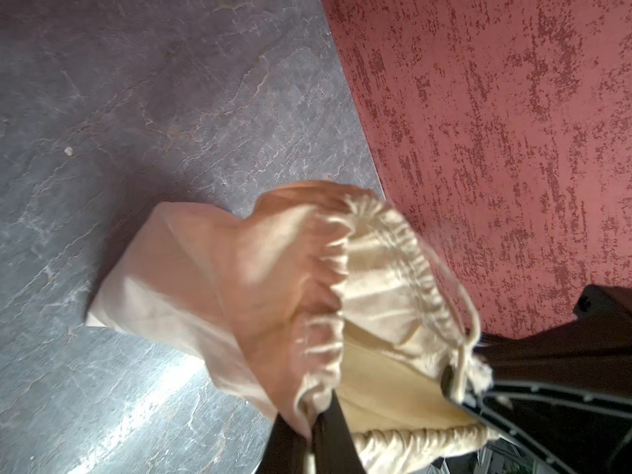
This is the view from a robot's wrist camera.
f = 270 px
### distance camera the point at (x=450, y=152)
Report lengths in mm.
about 537 mm

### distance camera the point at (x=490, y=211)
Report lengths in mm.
about 548 mm

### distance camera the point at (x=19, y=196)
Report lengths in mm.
about 227 mm

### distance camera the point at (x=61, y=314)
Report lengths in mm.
about 245 mm

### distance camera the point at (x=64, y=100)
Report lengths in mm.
about 246 mm

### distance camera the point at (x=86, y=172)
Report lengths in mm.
about 258 mm

